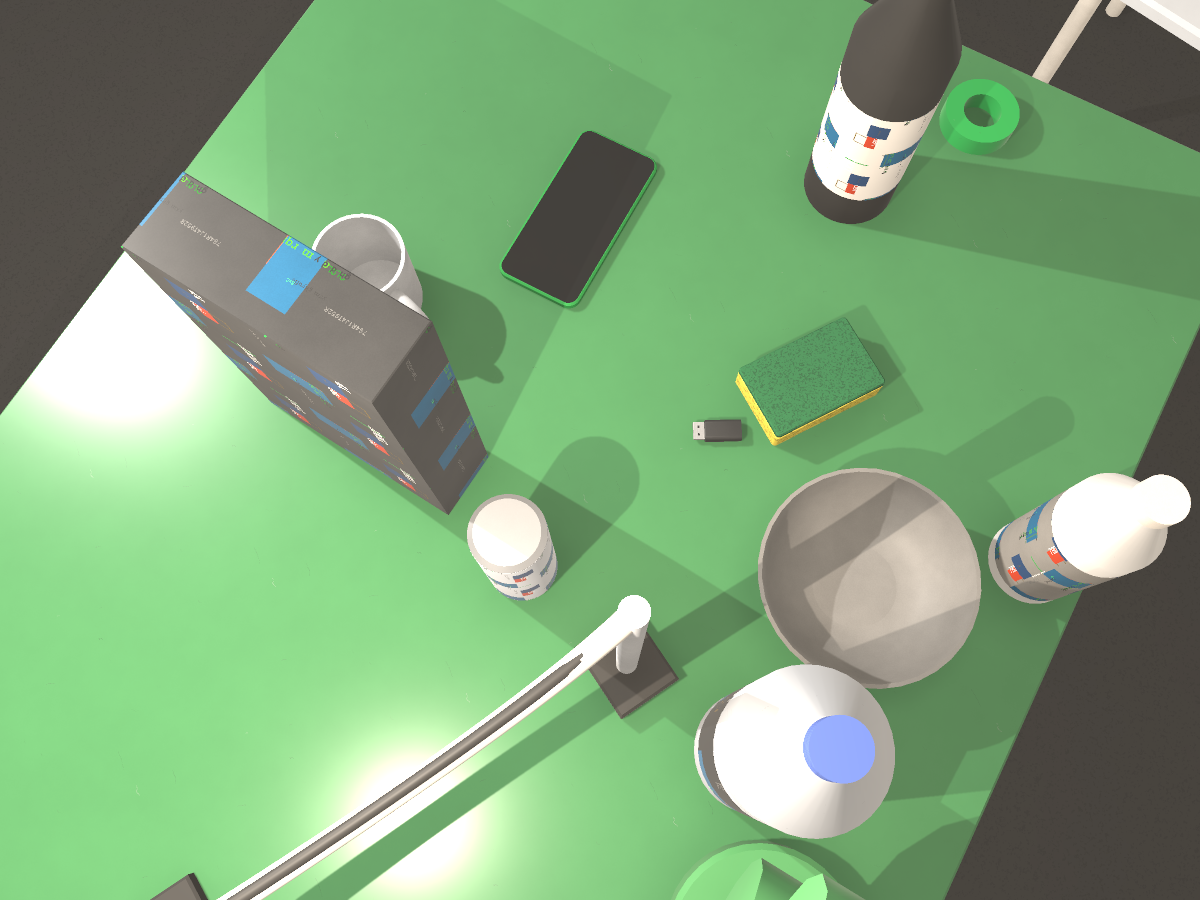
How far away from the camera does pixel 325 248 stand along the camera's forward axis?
82.6 cm

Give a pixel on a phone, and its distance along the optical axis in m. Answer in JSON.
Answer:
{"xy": [578, 219], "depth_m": 0.890}

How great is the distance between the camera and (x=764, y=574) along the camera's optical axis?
2.539ft

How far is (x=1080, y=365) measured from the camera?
2.814ft

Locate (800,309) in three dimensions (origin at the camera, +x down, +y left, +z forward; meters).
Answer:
(-0.116, -0.166, 0.874)

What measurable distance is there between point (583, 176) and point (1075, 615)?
120.6 centimetres

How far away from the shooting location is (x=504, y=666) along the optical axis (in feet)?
2.614

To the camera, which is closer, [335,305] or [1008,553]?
[335,305]

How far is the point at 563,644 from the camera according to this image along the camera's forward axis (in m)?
0.801

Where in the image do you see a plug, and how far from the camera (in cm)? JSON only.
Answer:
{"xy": [718, 430], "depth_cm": 83.7}

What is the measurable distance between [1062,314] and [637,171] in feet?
1.220

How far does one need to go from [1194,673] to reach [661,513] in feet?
4.095

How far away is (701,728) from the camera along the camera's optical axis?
0.743 metres

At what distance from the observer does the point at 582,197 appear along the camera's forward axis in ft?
2.940

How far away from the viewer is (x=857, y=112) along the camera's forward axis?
758 millimetres

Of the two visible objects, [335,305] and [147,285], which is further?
[147,285]

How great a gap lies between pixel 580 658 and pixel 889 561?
0.360 metres

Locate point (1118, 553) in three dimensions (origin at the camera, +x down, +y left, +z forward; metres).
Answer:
(0.064, -0.321, 0.655)
